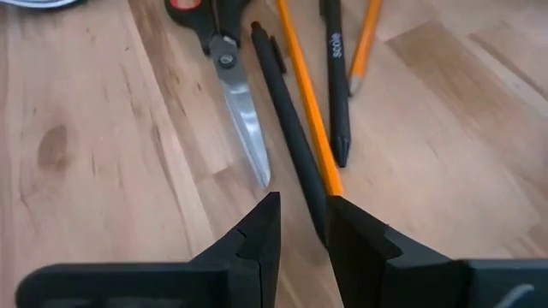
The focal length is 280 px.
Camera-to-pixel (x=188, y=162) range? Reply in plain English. Pixel (x=188, y=162) has a depth from the camera of 0.143 meters.
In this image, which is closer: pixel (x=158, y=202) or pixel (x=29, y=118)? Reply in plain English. For pixel (x=158, y=202) versus pixel (x=29, y=118), closer to the camera is pixel (x=158, y=202).
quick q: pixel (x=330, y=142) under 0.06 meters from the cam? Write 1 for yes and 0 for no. 0
